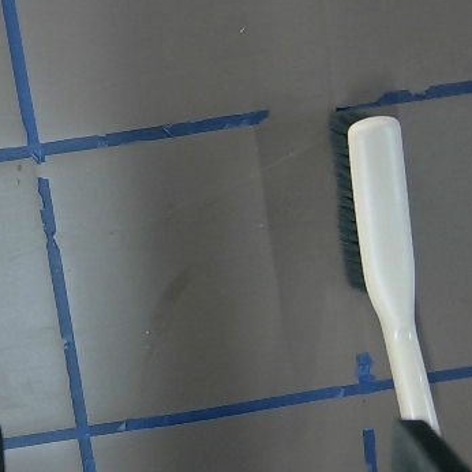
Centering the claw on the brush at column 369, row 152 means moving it 14.7 centimeters right and 6.7 centimeters up.
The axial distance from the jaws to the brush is 30.6 centimeters.
